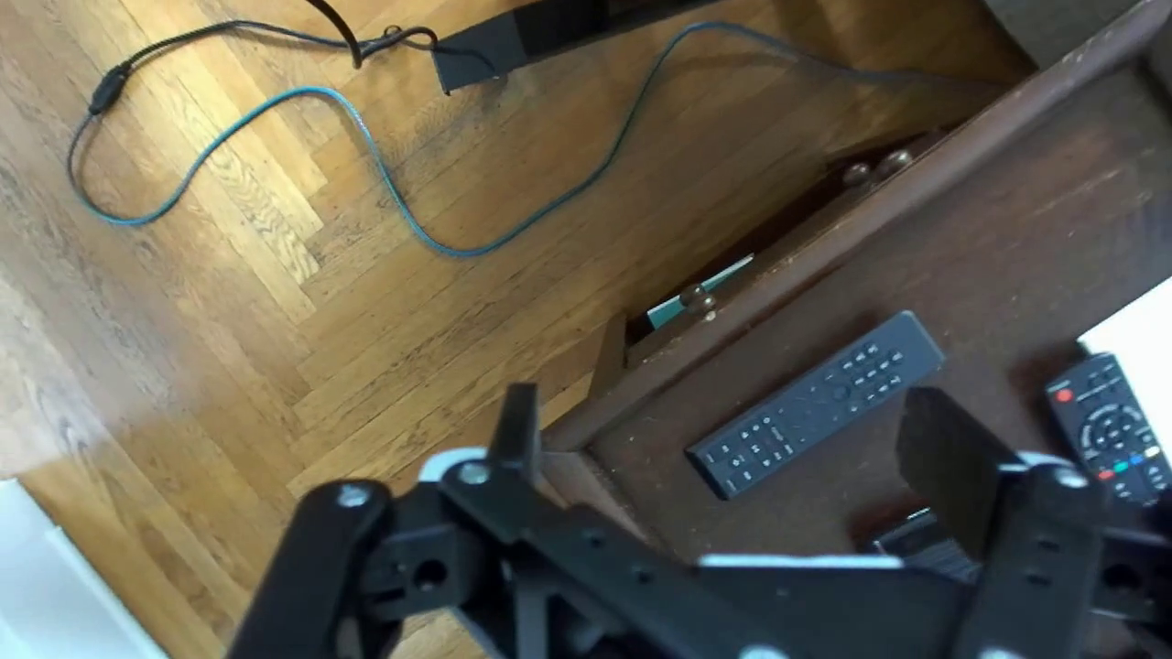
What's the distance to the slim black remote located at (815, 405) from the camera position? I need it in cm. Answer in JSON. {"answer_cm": 45.4}
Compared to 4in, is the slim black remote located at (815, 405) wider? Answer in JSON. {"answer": false}
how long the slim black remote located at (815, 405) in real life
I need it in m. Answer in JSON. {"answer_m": 0.176}
